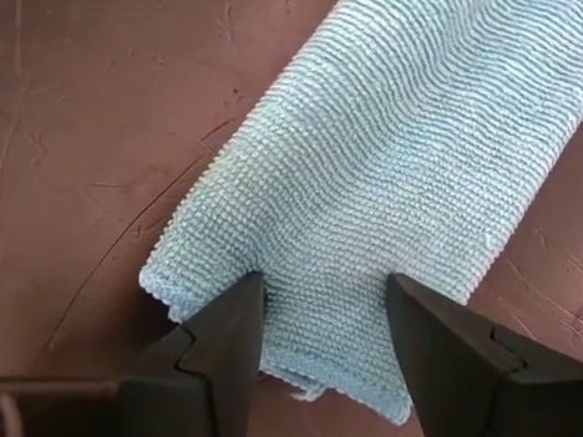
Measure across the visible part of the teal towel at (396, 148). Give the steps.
Actual size ≈ 7.9 cm
Opposite edges: (278, 77), (518, 221)
Apparent size = √((518 − 278)² + (221 − 77)²) = 280 px
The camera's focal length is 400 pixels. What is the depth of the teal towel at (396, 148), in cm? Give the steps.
Depth = focal length × actual size ÷ apparent size = 400 × 7.9 ÷ 280 = 11.3 cm
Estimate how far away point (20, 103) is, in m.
0.098
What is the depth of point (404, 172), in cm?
11.2
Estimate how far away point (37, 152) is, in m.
0.100
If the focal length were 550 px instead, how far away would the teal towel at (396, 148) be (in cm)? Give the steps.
Depth = focal length × actual size ÷ apparent size = 550 × 7.9 ÷ 280 = 15.5 cm
